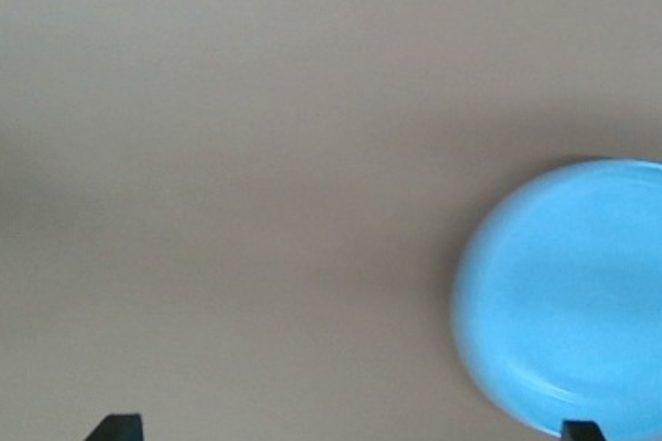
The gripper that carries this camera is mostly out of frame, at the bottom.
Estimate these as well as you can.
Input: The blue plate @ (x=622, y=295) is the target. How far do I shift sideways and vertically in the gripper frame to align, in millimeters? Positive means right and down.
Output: (159, 56)
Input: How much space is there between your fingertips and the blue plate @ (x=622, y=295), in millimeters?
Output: 345
